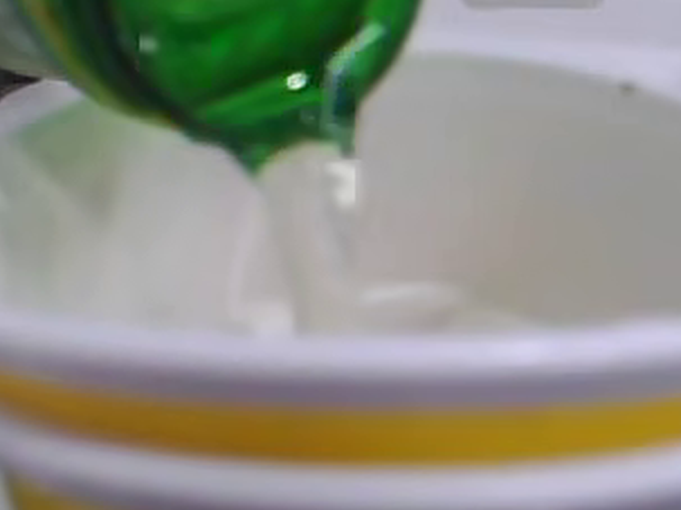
<question>Estimate how far from the lens the surface at 423,194 is. Report lengths in centimeters.</question>
<answer>From where the picture was taken, the surface at 423,194 is about 12.3 centimetres away.</answer>
<question>camera to the surface at 385,147 distance pls
Report lengths in centimeters.</question>
<answer>From the viewpoint of this photo, the surface at 385,147 is 12.3 centimetres away.</answer>
<question>Which is more close to camera, the surface at 524,304 or the surface at 661,52?</question>
<answer>Looking at the surface at 524,304 and the surface at 661,52, what sits nearer the lens is the surface at 524,304.</answer>
<question>Report the depth value at the surface at 266,293. Report lengths in centimeters.</question>
<answer>The distance from the camera to the surface at 266,293 comes out to 12.3 centimetres.</answer>
<question>Depth of the surface at 428,286 from the viewer? Report lengths in centimeters.</question>
<answer>The surface at 428,286 is at a depth of 12.4 centimetres.</answer>
<question>distance the surface at 423,194 and the surface at 661,52
Report lengths in centimeters.</question>
<answer>distance from the surface at 423,194 to the surface at 661,52 is roughly 29.0 centimetres</answer>
